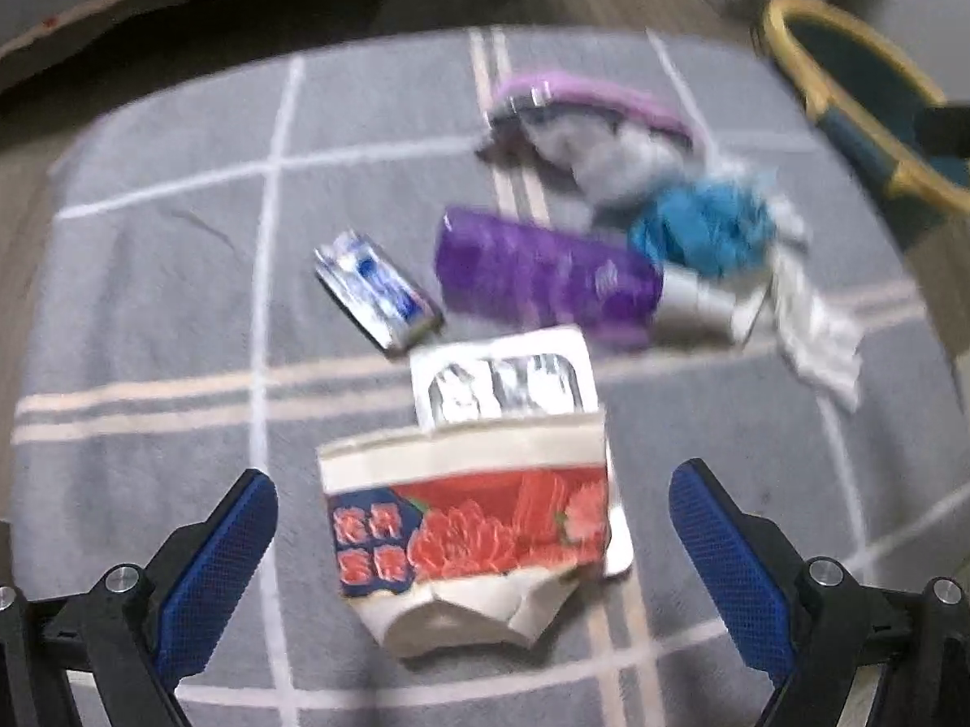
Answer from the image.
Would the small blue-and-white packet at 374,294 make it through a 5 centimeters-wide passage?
yes
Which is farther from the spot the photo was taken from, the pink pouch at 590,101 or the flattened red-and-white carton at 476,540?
the pink pouch
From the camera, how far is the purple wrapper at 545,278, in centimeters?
18.8 centimeters
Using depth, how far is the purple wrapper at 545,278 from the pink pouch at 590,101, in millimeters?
103 millimeters
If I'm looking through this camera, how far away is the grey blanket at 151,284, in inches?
8.0 inches
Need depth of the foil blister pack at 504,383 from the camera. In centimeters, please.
18.8 centimeters
